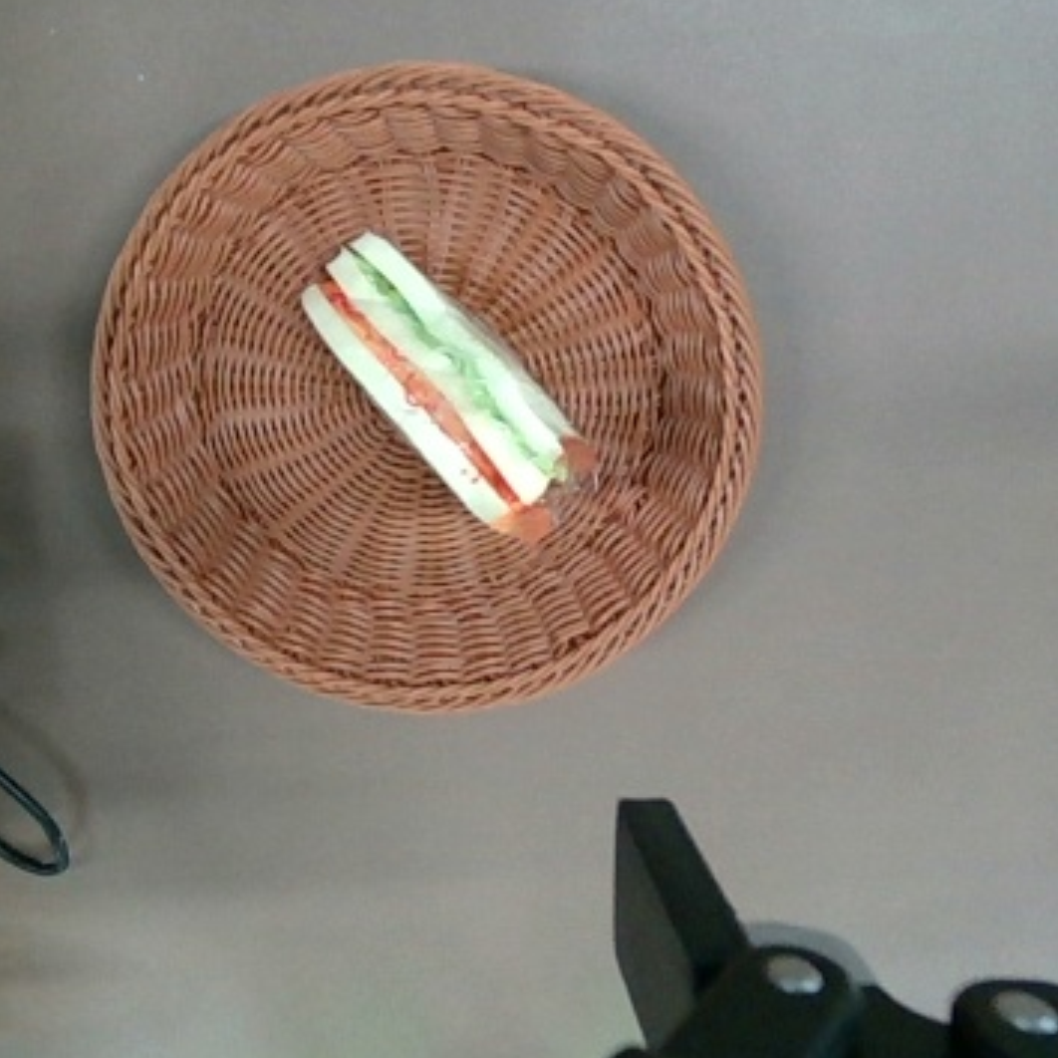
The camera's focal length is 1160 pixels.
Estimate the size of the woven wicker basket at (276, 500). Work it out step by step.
Real span ≈ 28.7 cm
Edges: (94, 388), (757, 388)
Span in the image = 757 − 94 = 663 px
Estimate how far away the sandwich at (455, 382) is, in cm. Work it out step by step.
Real span ≈ 5.3 cm
Edges: (402, 429), (501, 343)
Span in the image = √((501 − 402)² + (429 − 343)²) = 131 px
Distance = focal length × real span ÷ span in the image = 1160 × 5.3 ÷ 131 = 46.9 cm
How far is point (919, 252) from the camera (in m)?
0.532
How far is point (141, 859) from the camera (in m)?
0.645
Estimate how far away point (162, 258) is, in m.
0.496
